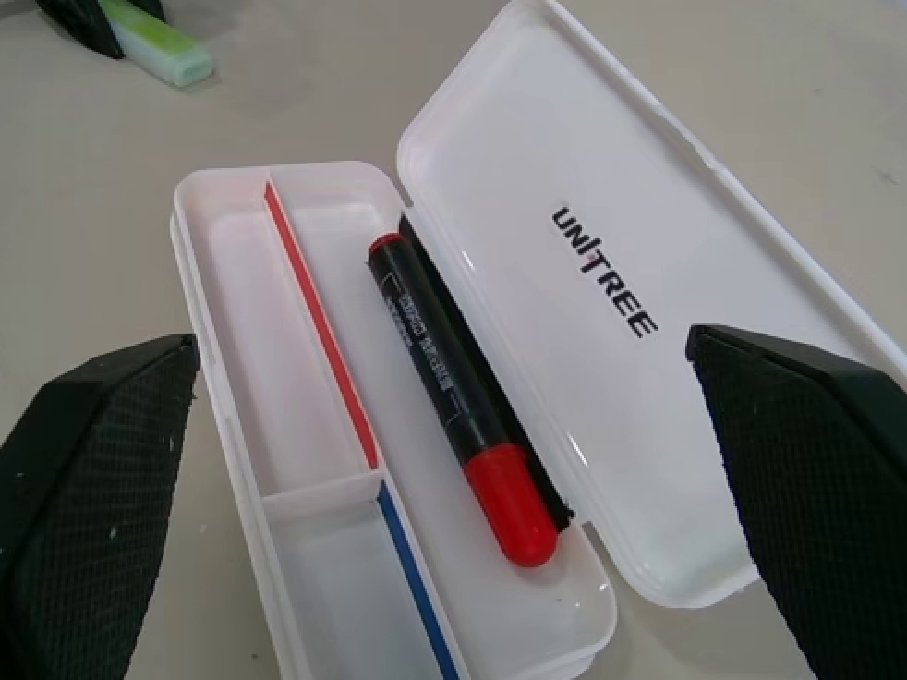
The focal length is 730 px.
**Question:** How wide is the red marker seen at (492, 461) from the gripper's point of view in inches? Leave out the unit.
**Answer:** 0.6

